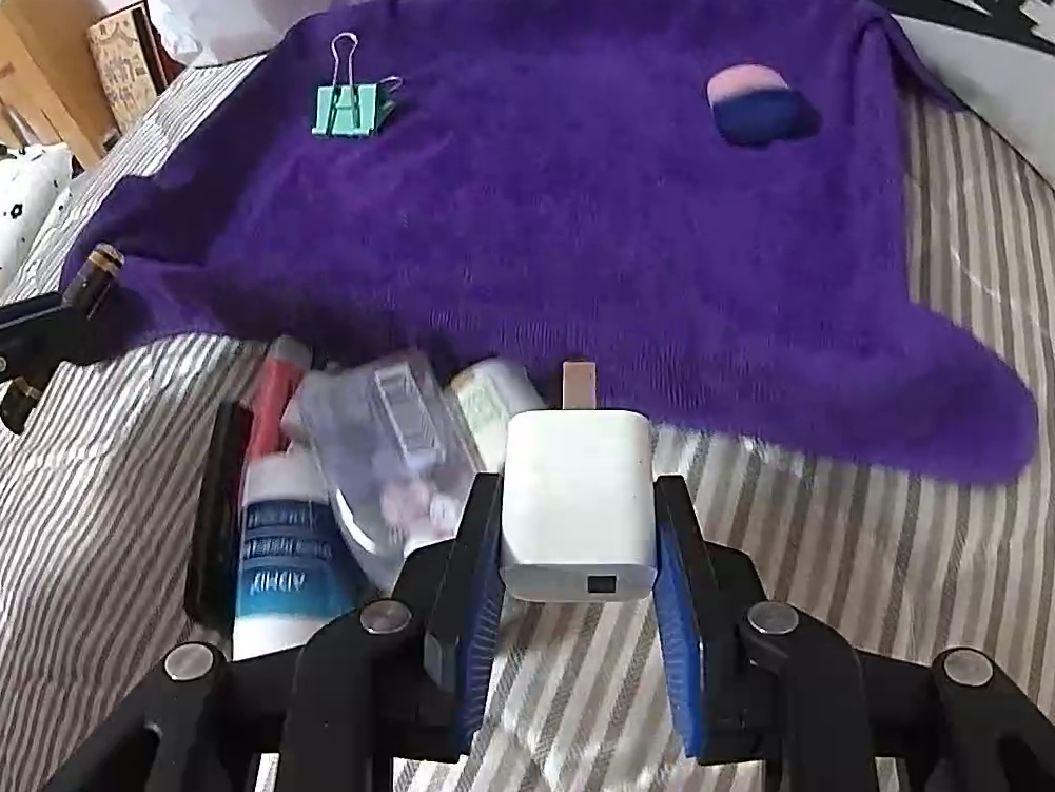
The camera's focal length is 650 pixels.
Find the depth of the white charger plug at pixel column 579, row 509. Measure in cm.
Depth: 10.4 centimetres.
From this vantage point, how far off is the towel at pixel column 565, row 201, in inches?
Estimated at 9.8 inches.
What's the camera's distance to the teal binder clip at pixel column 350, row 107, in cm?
The depth is 30.1 centimetres.
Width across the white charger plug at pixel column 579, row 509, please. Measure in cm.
It measures about 2.5 centimetres.
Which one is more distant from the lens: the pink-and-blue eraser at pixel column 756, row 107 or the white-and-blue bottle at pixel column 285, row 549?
The pink-and-blue eraser lies farther out.
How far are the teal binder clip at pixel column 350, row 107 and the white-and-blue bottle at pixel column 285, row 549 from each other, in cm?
I'd say 23.0 centimetres.
